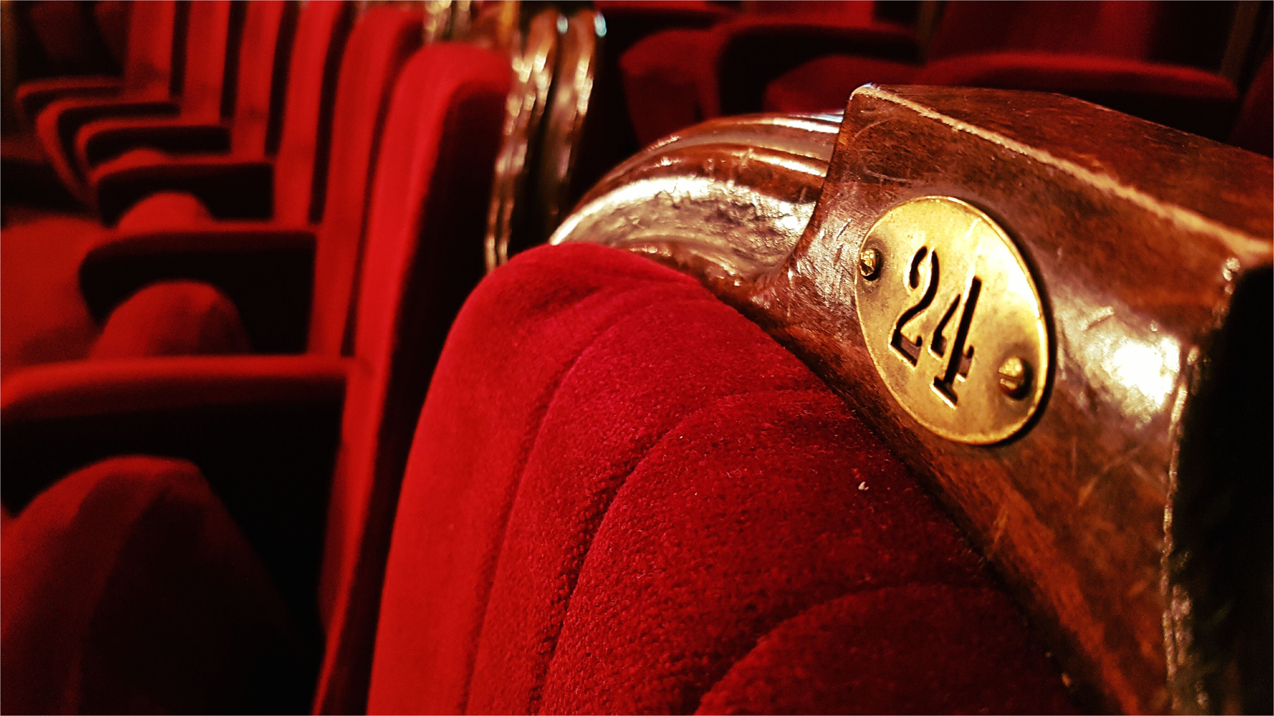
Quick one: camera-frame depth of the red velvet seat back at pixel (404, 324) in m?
Roughly 0.552 meters from the viewpoint.

